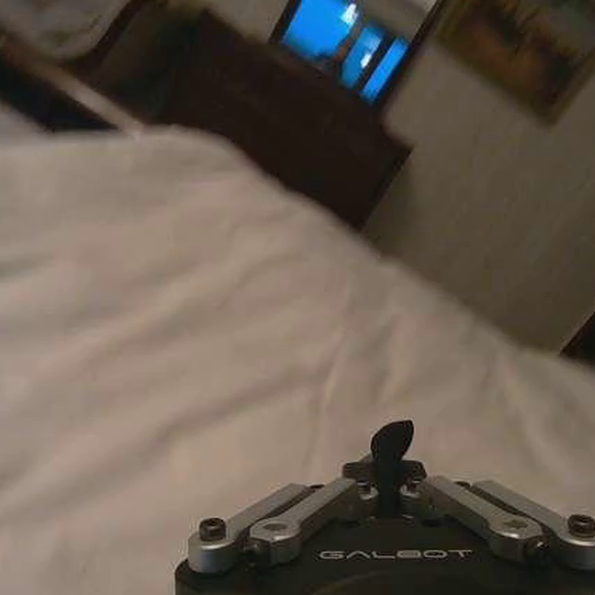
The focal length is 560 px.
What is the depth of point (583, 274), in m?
3.365
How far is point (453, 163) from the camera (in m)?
3.134
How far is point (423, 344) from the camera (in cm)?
93.6
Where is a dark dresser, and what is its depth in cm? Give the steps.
Position in the image: (244, 90)
Edges: (178, 62), (393, 178)
Span in pixels = sqrt((393 - 178)^2 + (178 - 62)^2) = 244 px
Physical span: about 113.1 cm
Distance = focal length * physical span / span in pixels = 560 * 113.1 / 244 = 259.6 cm
